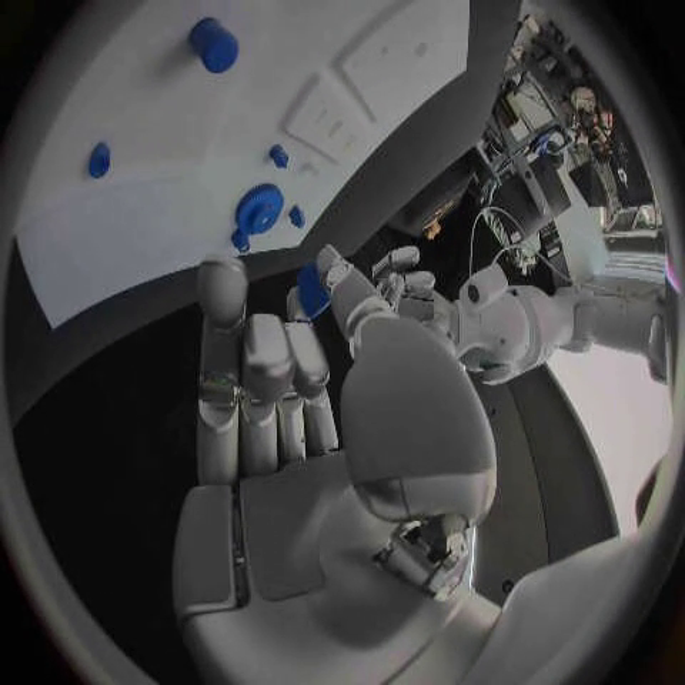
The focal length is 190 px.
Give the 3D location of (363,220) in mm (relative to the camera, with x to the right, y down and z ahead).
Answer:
(70, -262, 474)

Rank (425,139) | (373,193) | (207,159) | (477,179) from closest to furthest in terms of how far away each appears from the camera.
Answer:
(207,159) → (425,139) → (373,193) → (477,179)

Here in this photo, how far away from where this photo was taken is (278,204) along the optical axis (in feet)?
0.650

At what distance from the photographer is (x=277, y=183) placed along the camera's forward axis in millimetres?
185

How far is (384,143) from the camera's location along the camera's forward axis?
22.6 cm

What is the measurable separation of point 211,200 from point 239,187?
0.095 ft

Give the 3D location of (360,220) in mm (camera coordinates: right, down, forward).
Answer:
(61, -256, 464)

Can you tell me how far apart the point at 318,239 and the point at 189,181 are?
1.044 ft

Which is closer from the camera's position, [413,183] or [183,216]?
[183,216]

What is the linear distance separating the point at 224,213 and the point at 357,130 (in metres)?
0.169

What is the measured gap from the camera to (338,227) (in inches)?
16.53

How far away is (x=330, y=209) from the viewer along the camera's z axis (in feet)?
1.057

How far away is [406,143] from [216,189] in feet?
1.001

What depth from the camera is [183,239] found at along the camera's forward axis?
14.8 centimetres

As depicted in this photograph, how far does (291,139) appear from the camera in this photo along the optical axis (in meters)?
0.143

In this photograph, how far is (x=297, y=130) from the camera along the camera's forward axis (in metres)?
0.132

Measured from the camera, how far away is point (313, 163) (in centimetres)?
19.1

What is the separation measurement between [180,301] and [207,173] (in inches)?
7.16

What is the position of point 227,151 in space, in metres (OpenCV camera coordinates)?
(-0.090, -0.125, 0.113)

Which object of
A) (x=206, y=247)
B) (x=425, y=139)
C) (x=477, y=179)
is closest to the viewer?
(x=206, y=247)

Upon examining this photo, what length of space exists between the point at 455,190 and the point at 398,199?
0.867 m

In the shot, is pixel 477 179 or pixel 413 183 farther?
pixel 477 179

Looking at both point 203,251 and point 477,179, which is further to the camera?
point 477,179
